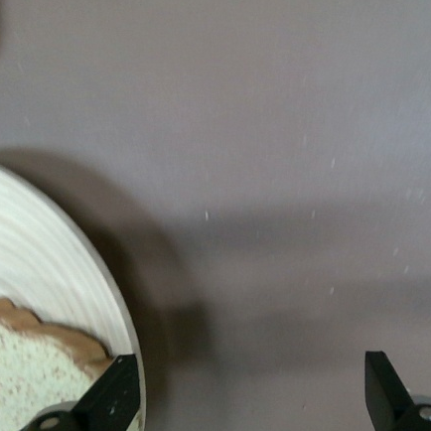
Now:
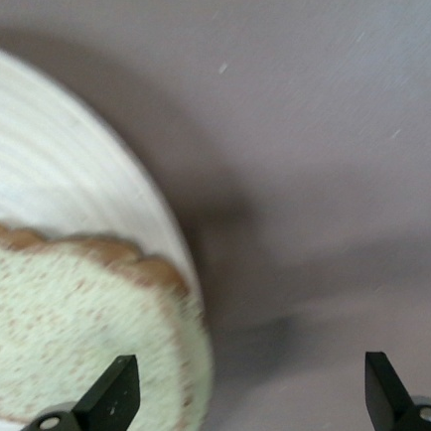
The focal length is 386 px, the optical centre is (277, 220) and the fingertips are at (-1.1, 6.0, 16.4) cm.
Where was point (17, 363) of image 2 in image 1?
out of view
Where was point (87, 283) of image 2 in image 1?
[60, 372]
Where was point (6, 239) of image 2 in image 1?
[7, 320]
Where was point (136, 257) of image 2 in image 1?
[101, 357]
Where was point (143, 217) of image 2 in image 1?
[112, 325]
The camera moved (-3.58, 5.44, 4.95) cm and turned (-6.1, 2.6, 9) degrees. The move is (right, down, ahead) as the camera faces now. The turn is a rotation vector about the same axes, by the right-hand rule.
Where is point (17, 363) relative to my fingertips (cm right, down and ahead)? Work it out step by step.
Match in image 1: out of view, so can't triangulate
Estimated depth ≈ 20.2 cm
Right of the camera ≈ -13.8 cm
Down from the camera ≈ 7.6 cm
Offset = (right, down, depth) - fingertips = (-13.8, 7.6, 20.2) - (-1.1, 6.0, 16.4) = (-12.7, 1.6, 3.8) cm
Between the fingers? no
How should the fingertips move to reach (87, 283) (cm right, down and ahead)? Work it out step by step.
Match in image 1: (60, 372)
Lens distortion: small
Corrected for the turn = (60, 372) rotated by (6.1, -2.6, -9) degrees = (69, 362)
Shift in y = 362 - 283 = 79 px
Pixels from centre = 362 - 220 = 142 px
Depth = (focal length × move down - pixels from centre × move ahead) / shift = (386 × 5.44 - 142 × 4.95) / 79 = (2099.84 - 702.9) / 79 = 1396.94 / 79 = 17.7 cm
Right of the camera = (x - centre x) × depth / focal length = (87 - 277) × 17.7 / 386 = -8.7 cm
Down from the camera = (y - centre y) × depth / focal length = (283 - 220) × 17.7 / 386 = 2.9 cm
Offset = (right, down, depth) - fingertips = (-8.7, 2.9, 17.7) - (-1.1, 6.0, 16.4) = (-7.6, -3.1, 1.3) cm
Between the fingers? no
